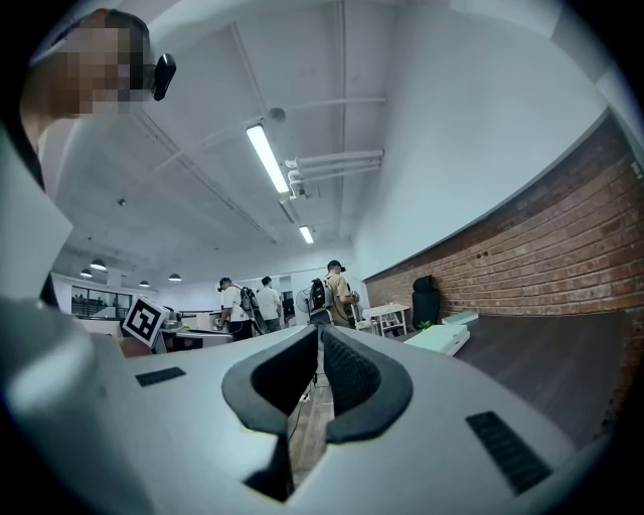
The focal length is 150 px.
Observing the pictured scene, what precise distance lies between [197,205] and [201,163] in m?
1.324

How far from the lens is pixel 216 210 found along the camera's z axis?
3.201m

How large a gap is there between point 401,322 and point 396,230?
138.9 centimetres

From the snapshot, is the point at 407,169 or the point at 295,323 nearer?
the point at 407,169

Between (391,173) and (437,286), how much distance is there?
4.760 feet

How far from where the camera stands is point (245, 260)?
5.185 metres

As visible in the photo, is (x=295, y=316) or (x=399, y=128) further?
(x=295, y=316)

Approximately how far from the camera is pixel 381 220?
2.406 m

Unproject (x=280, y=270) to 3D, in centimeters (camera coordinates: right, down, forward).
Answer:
(-152.0, 62.8, 524.7)

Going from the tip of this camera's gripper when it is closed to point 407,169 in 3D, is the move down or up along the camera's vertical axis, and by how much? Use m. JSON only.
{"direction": "up", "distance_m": 0.929}

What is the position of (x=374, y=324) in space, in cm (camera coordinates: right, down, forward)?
(103.5, 144.2, 278.2)

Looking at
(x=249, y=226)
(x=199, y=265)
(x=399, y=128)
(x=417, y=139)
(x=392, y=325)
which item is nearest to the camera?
(x=417, y=139)

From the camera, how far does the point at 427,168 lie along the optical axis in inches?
42.00

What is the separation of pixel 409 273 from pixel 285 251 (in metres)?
4.324

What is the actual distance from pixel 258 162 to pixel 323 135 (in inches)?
46.35

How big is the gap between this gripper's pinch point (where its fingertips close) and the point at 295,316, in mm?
5549

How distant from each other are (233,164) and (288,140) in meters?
1.061

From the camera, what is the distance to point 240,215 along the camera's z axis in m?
3.539

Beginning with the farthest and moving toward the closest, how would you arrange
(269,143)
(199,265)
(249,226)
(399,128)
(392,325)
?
(199,265) → (249,226) → (392,325) → (269,143) → (399,128)

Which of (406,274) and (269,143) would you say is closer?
(269,143)

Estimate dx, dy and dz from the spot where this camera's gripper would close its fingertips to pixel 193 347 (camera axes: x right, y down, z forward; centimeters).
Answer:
(-18.4, 8.7, 5.4)

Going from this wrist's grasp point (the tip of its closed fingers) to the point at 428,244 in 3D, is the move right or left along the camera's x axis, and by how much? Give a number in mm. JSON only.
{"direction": "right", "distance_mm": 1025}

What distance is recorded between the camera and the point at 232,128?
155.3 cm

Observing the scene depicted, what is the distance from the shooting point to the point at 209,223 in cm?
362.7

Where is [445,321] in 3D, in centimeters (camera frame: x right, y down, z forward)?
(95.2, 53.9, 93.4)

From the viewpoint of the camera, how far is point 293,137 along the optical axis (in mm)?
1843

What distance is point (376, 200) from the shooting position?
2.432 meters
